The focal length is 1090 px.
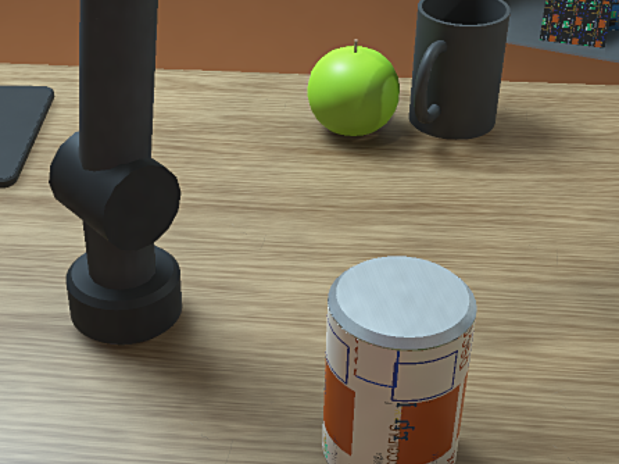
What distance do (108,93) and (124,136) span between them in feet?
0.089

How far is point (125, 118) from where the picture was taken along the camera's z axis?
1.989ft

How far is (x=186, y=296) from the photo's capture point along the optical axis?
719 mm

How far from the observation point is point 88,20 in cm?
58.3

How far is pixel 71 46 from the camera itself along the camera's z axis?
8.273ft

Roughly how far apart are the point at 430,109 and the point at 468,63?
0.156 feet

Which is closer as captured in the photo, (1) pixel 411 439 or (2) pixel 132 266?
(1) pixel 411 439

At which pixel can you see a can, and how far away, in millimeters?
(396,374), 526 millimeters

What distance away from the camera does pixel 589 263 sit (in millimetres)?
759

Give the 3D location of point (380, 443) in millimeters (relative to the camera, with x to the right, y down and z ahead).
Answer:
(36, 108, 554)

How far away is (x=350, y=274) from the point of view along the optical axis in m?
0.558

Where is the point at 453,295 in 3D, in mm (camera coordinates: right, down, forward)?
(71, 31, 546)

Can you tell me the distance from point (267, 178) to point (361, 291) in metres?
0.310

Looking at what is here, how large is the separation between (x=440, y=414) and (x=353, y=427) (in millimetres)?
45

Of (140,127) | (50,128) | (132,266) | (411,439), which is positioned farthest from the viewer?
(50,128)

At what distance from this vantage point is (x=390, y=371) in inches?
20.69

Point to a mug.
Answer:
[458, 63]

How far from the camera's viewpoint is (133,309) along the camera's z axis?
0.658 metres
